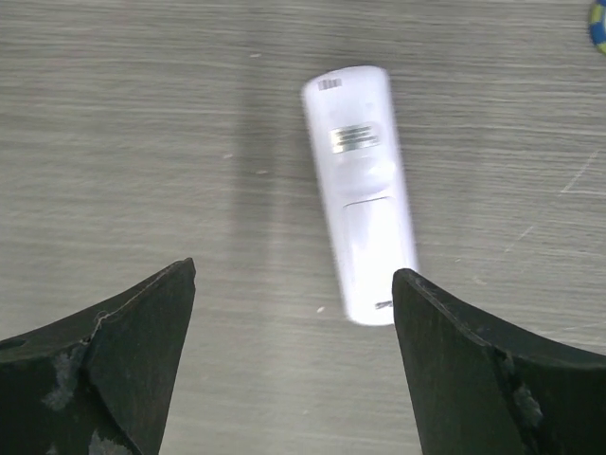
How far off is the surface at x=233, y=27 from the surface at x=461, y=230? Answer in cm.
About 17.3 cm
How far off is the surface at x=63, y=285 from the surface at x=414, y=393? Answer in cm.
About 23.6 cm
How far off is the surface at x=507, y=65 from the surface at x=327, y=86? Answer in cm.
About 9.9 cm
Depth of the surface at x=507, y=65 from the viewer? Answer in cm.
About 22.0 cm
How far away from the viewer does the surface at x=461, y=230 sit? Answer in cm.
About 23.9 cm
I want to know how far the surface at x=414, y=393 is from the camera. Answer in cm.
About 12.1 cm
From this vantage point, how far off is the surface at x=63, y=285? Answer in cm.
About 26.3 cm
Checking: how far is the surface at x=60, y=92 from my camera right now? Answer in cm.
About 23.9 cm
